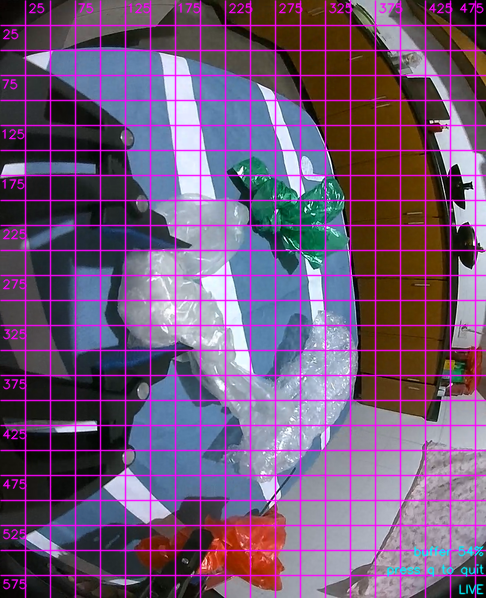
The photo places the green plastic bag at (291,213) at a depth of 177mm.
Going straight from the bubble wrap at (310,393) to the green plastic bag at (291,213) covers 151mm.
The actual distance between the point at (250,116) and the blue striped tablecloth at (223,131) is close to 52mm.
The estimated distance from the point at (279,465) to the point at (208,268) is 154mm.
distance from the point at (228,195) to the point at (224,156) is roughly 37mm
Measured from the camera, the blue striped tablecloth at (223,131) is 160mm away.
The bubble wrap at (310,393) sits 178mm from the camera.
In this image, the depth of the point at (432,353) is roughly 1132mm.
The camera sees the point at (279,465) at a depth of 143mm.
